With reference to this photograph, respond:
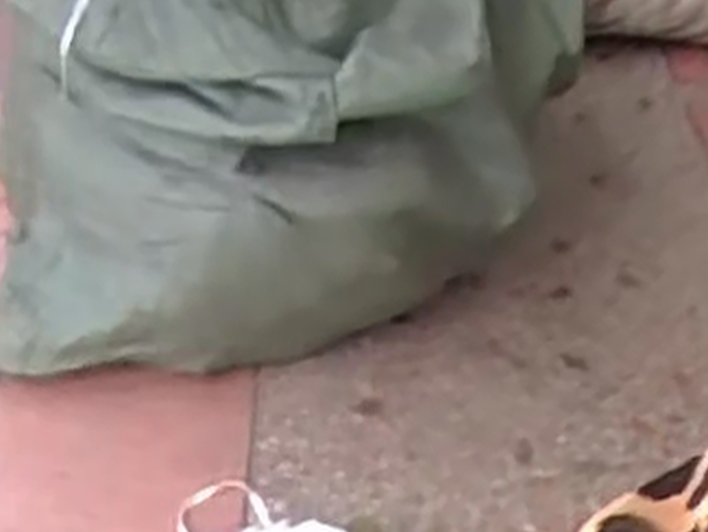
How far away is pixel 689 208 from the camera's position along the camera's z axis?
1.695 m

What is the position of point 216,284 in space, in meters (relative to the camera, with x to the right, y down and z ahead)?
(-0.126, 0.017, 1.262)

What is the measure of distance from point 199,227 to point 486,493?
13.94 inches

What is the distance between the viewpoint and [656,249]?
1.619m

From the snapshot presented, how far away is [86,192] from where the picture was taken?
1.309 m

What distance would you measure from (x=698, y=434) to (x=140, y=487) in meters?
0.526

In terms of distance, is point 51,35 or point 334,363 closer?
point 51,35

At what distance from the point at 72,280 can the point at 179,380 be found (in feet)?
0.478

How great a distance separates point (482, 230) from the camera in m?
1.331

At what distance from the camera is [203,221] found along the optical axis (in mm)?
1263

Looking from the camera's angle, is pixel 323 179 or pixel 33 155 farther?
pixel 33 155

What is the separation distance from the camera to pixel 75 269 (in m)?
1.323

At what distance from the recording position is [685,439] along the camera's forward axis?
132.8 centimetres

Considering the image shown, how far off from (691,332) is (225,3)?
23.94 inches

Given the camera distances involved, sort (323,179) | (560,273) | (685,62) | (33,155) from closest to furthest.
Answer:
(323,179), (33,155), (560,273), (685,62)

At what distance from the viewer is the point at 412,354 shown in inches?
55.89

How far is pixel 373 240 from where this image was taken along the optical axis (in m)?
1.277

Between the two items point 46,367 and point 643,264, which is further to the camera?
point 643,264

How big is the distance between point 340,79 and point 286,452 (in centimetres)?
35.9

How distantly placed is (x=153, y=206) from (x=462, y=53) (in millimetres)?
321

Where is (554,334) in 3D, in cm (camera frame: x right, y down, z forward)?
(20.9, 7.1, 146.8)

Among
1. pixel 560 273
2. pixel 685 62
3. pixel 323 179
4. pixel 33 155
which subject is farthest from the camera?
pixel 685 62

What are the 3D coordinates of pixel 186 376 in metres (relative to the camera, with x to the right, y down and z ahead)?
(-0.166, 0.108, 1.357)
